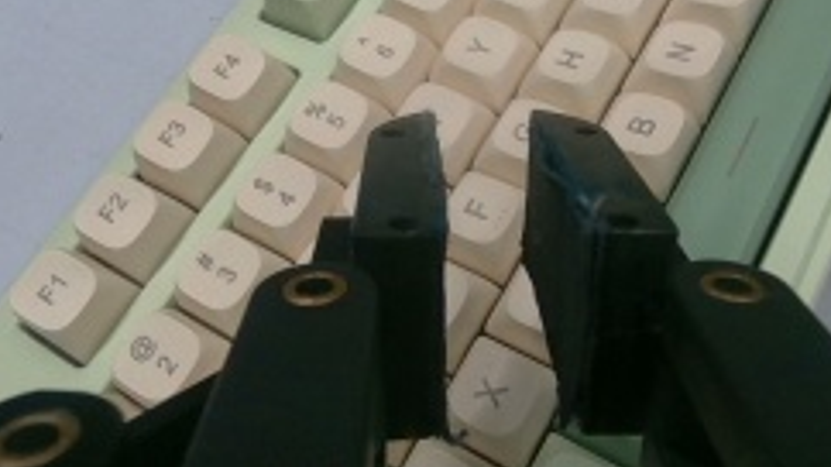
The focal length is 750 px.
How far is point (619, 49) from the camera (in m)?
0.15
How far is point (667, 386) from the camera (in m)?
0.08
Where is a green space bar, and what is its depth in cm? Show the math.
Location: (753, 145)
Edges: (736, 73), (819, 115)
Apparent span = √((819 − 736)² + (115 − 73)²) = 93 px
Actual span ≈ 1.7 cm
Distance from the camera = focal length × actual span / apparent span = 750 × 1.7 / 93 = 13.7 cm
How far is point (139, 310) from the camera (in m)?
0.15
